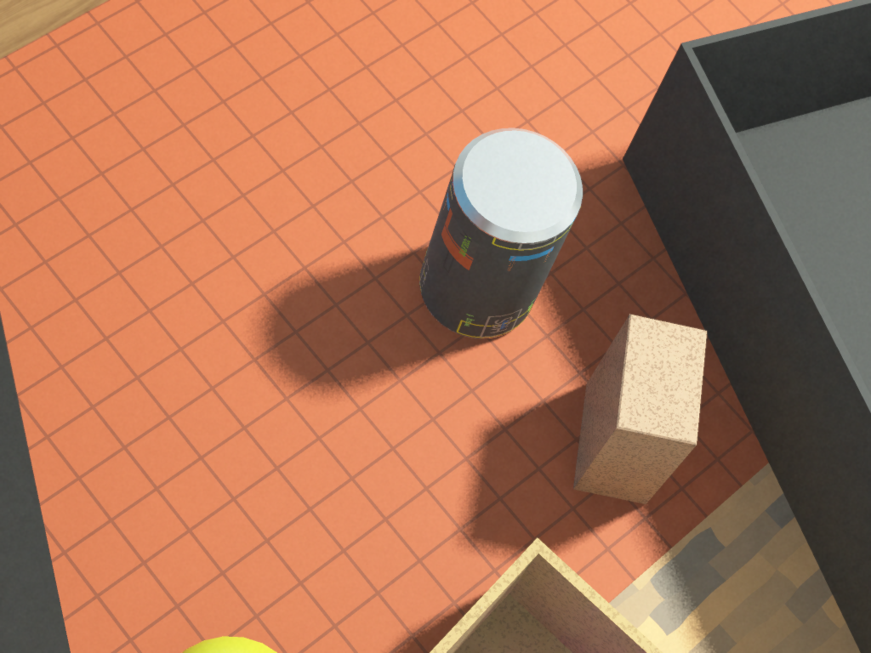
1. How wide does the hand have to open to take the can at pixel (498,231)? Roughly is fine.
0.06 meters.
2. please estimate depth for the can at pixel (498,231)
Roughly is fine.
0.78 meters.
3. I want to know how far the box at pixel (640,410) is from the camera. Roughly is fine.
0.79 meters.
